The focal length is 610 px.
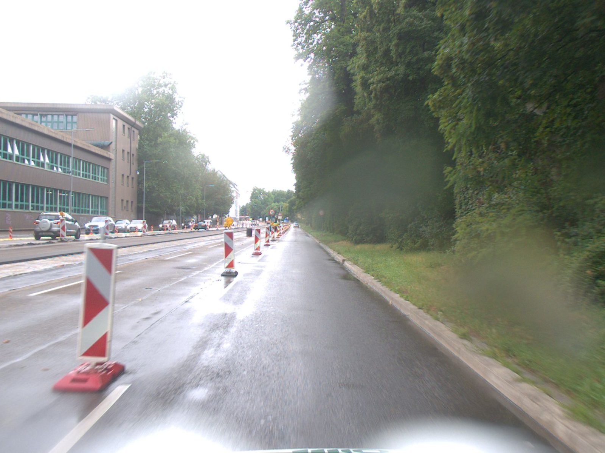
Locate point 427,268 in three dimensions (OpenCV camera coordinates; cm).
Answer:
(356, 115, 1727)

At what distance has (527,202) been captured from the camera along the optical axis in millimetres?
13491

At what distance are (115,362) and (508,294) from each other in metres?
7.78

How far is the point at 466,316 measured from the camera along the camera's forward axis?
882 cm

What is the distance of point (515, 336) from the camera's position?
25.4 ft

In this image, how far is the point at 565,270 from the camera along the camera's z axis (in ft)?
31.6

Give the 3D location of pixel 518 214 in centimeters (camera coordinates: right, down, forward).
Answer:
(435, -23, 1224)

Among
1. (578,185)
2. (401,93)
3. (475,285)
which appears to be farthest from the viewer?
(401,93)

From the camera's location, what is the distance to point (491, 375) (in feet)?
20.6

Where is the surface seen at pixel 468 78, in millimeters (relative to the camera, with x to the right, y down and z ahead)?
(3218, -2749, 11808)

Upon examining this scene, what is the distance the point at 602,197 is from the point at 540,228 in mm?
1205

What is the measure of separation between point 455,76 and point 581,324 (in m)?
5.44

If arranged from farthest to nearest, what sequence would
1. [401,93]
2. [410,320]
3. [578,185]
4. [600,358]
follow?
1. [401,93]
2. [578,185]
3. [410,320]
4. [600,358]

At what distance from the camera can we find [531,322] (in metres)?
8.60

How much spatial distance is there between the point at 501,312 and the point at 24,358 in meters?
6.72

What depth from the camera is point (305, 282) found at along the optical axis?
1627 centimetres

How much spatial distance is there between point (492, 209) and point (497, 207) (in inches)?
5.8

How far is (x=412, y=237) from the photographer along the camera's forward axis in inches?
1095

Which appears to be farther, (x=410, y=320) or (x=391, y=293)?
(x=391, y=293)

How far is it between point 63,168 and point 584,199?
221 ft

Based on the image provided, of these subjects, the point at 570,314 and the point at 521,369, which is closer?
the point at 521,369

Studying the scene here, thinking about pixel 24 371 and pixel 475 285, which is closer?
pixel 24 371

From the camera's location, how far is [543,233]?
12.7m
